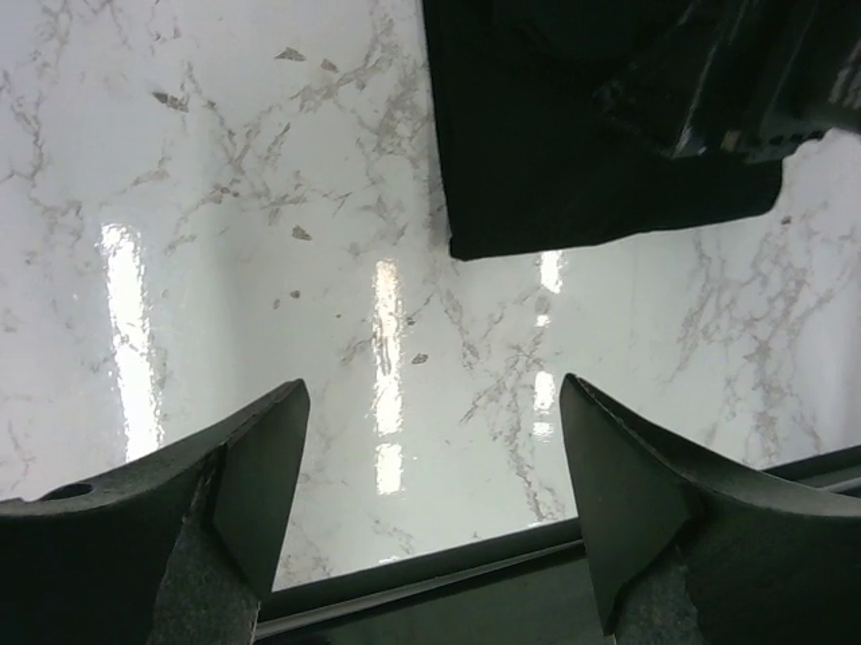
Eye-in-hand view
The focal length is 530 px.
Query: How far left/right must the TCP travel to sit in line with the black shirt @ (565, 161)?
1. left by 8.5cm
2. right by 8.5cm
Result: 2. right by 8.5cm
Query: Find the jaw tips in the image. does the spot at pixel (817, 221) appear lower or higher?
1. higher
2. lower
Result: 1. higher
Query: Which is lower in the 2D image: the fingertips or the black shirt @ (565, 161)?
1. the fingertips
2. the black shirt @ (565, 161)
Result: 1. the fingertips
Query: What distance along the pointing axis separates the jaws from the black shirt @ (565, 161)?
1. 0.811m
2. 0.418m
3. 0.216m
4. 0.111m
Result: 3. 0.216m
